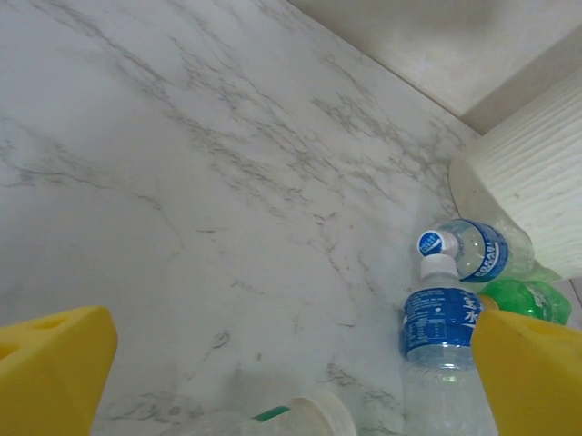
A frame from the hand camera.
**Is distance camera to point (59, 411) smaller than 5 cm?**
No.

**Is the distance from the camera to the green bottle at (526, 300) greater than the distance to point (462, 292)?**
Yes.

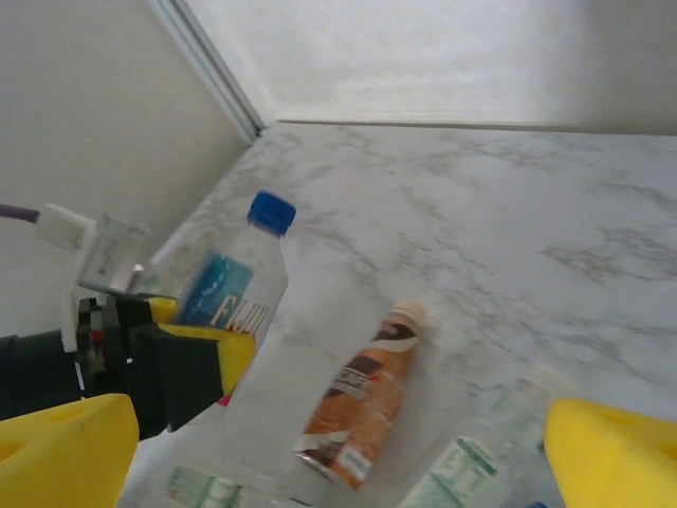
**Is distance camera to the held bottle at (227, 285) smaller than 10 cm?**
No.

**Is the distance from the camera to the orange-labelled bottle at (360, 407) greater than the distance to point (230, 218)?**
No.

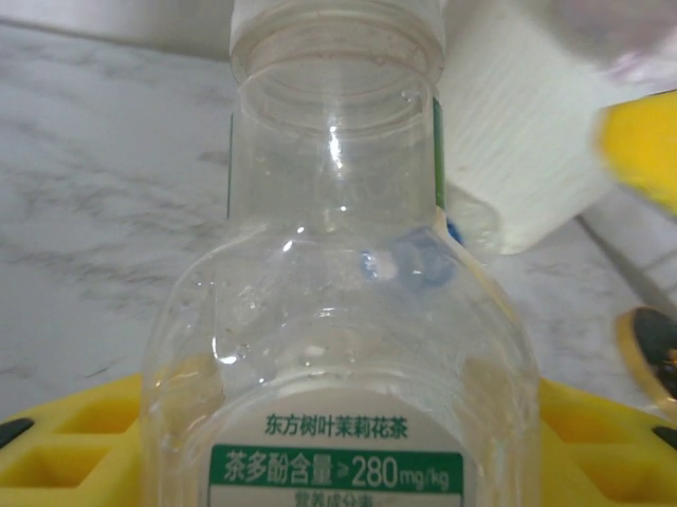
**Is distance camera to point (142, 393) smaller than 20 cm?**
Yes.

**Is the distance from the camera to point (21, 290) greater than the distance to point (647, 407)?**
No.

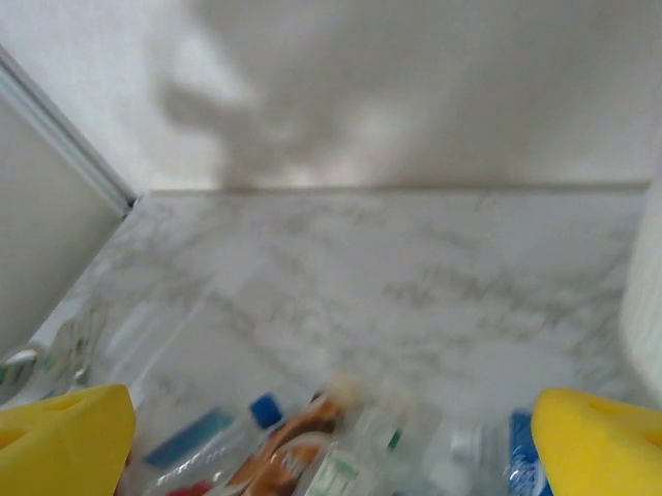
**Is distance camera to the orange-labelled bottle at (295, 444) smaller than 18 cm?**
No.

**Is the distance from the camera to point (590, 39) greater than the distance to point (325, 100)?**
No.

